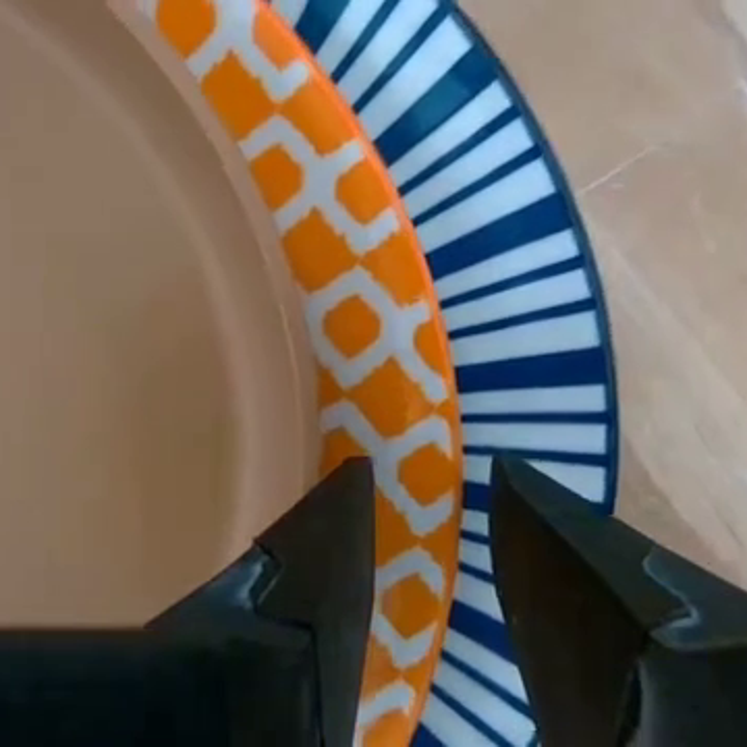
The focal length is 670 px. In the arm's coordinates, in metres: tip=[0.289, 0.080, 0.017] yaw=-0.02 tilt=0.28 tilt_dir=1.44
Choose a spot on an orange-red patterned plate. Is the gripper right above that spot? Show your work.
Orange-red patterned plate: at (376, 353)
Where the gripper would land: (435, 477)
Offset right in the picture: about -0.010 m
Offset up in the picture: about 0.021 m
Picture right, in the arm's axes = (cos(yaw), sin(yaw)) = (cos(-0.02), sin(-0.02)) = (1.000, -0.020)
Picture up, in the arm's axes = (-sin(yaw), cos(yaw)) = (0.020, 1.000)
Move = offset right * picture right + offset up * picture up = -0.010 * (1.000, -0.020) + 0.021 * (0.020, 1.000) = (-0.010, 0.021) m
Goal = tip + move = (0.289, 0.080) + (-0.010, 0.021) = (0.279, 0.101) m
Distance to move = sqrt((-0.010)^2 + 0.021^2) = 0.023 m
Lined up (within 0.02 m)? 0.023 >= 0.02, so no
